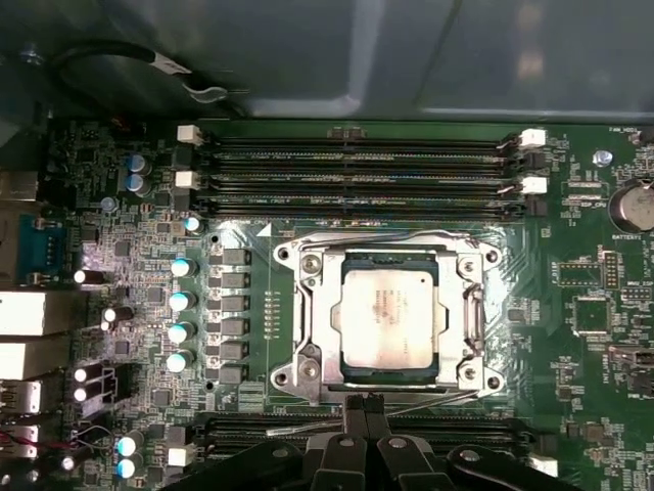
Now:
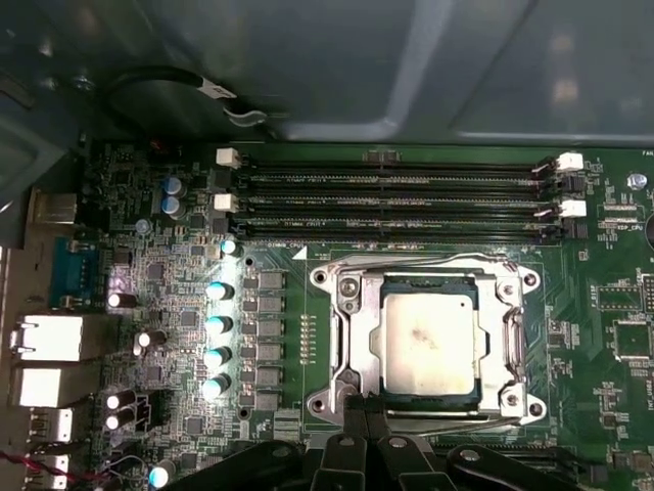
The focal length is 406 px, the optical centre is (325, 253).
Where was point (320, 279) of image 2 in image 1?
[284, 256]
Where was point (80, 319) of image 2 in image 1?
[42, 295]
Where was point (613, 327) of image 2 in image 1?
[573, 303]
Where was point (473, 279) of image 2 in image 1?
[434, 256]
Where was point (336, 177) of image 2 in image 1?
[301, 154]
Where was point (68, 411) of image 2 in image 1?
[37, 384]
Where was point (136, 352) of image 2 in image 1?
[104, 327]
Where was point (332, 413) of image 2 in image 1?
[294, 386]
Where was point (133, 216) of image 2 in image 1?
[99, 194]
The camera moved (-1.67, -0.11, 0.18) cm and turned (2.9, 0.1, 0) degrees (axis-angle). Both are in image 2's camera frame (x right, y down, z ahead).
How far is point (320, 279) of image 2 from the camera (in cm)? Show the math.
Match in image 1: (284, 256)
Lens distortion: small
Without the rotation = (284, 256) rotated by (-2.9, -0.1, 0) degrees = (283, 277)
Parallax in x = 283 - 320 = -37 px
Pixels from centre = 283 - 325 = -42 px
Depth = (focal length × move right - pixels from centre × move ahead) / parallax = (406 × (-1.67) - (-42) × 0.18) / (-37) = (-678.02 - (-7.56)) / (-37) = -670.46 / (-37) = 18.1 cm
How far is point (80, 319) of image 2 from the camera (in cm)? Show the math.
Match in image 1: (42, 295)
Lens distortion: small
Without the rotation = (42, 295) rotated by (-2.9, -0.1, 0) degrees = (39, 316)
Parallax in x = 39 - 80 = -41 px
Pixels from centre = 39 - 325 = -286 px
Depth = (focal length × move right - pixels from centre × move ahead) / parallax = (406 × (-1.67) - (-286) × 0.18) / (-41) = (-678.02 - (-51.48)) / (-41) = -626.54 / (-41) = 15.3 cm
